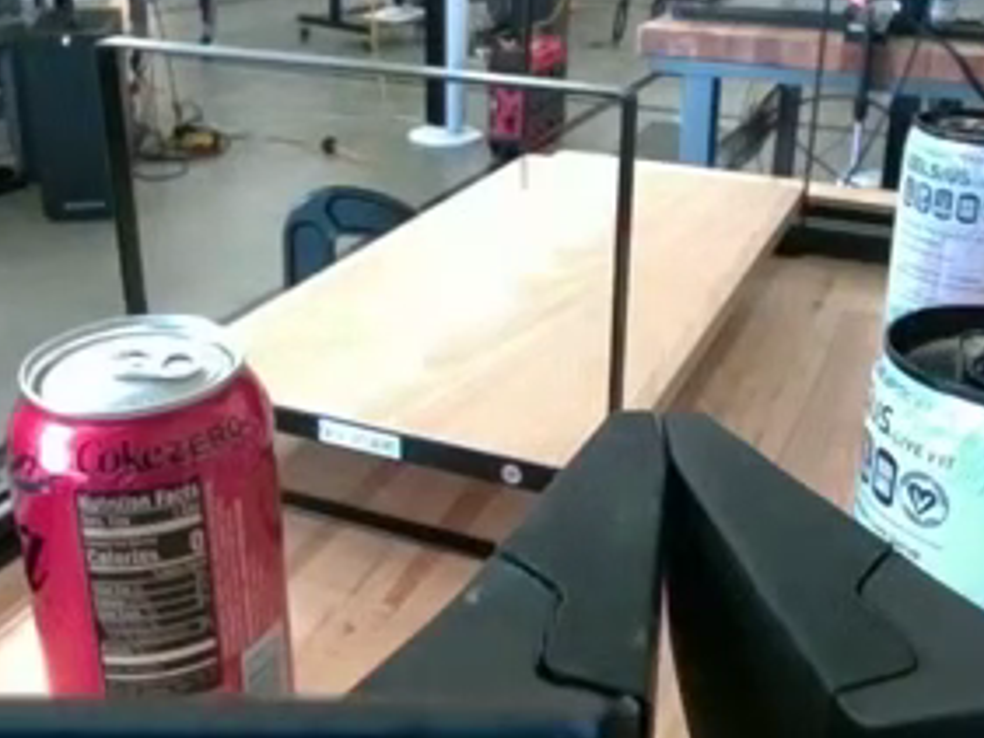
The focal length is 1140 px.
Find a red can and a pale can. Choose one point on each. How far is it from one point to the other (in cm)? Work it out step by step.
Red can: at (145, 484), depth ≈ 26.4 cm
Pale can: at (978, 194), depth ≈ 41.1 cm
Gap across the image ≈ 26.1 cm
Depth gap = 41.1 − 26.4 = 14.7 cm
Distance = √(gap across the image² + depth gap²) = √(26.1² + 14.7²) = 30.0 cm
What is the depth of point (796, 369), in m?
0.592
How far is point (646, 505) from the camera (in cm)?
8.2
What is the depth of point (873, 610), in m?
0.066
